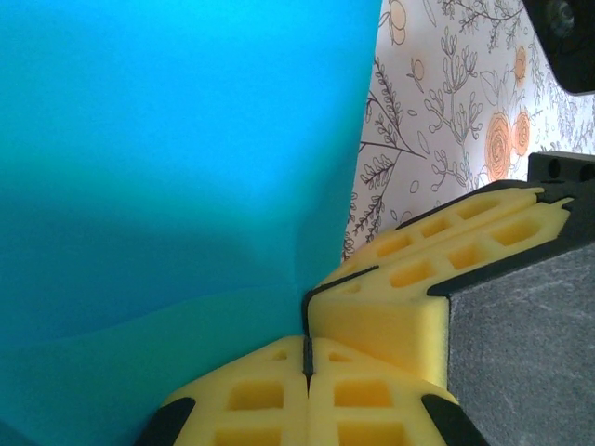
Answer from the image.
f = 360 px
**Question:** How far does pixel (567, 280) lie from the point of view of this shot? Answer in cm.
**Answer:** Approximately 6.2 centimeters.

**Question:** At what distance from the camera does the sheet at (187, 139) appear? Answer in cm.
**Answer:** Approximately 6.9 centimeters.

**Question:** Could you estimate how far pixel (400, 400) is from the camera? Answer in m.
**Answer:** Approximately 0.062 meters.

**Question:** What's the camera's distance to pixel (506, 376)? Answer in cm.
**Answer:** Approximately 6.7 centimeters.

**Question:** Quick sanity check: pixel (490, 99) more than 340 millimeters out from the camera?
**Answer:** No.

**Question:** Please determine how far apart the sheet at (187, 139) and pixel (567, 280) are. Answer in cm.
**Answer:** Approximately 7.3 centimeters.

